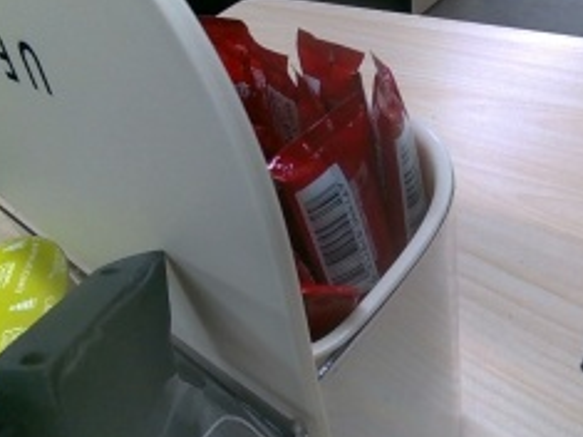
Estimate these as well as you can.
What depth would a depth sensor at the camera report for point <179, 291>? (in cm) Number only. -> 9.5
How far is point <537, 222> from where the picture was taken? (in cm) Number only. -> 27.8
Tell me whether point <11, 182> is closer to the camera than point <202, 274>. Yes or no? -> No
